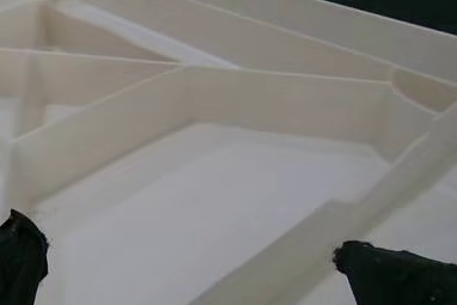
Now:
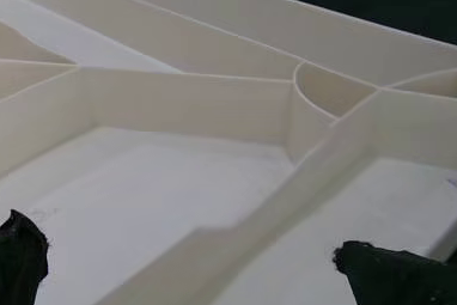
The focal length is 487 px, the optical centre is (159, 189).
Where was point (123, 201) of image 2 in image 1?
[216, 185]
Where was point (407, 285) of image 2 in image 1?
on the gripper
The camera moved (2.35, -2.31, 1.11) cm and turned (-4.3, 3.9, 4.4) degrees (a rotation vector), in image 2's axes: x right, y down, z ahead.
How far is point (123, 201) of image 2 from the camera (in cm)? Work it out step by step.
In image 1: (216, 185)
Lens distortion: small
With the camera's turn undone = (216, 185) rotated by (4.3, -3.9, -4.4) degrees = (181, 145)
Disparity in x = 181 - 123 = 58 px
Pixels from centre = 181 - 159 = 22 px
Depth = (focal length × move right - pixels from centre × move ahead) / disparity = (487 × 2.35 - 22 × 1.11) / 58 = (1144.45 - 24.42) / 58 = 1120.03 / 58 = 19.3 cm
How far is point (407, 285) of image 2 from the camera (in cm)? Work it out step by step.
In image 1: it moves with the camera, so can't triangulate
Depth by eye ≈ 7.8 cm
